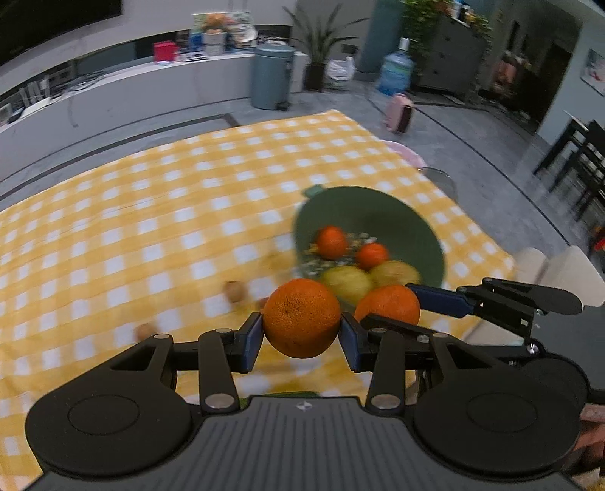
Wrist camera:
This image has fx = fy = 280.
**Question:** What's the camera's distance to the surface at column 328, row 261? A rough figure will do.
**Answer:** 394 mm

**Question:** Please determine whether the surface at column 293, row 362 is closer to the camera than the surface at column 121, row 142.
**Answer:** Yes

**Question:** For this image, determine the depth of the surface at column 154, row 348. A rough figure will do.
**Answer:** 88 mm

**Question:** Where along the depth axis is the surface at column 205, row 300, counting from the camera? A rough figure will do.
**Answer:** 329 mm

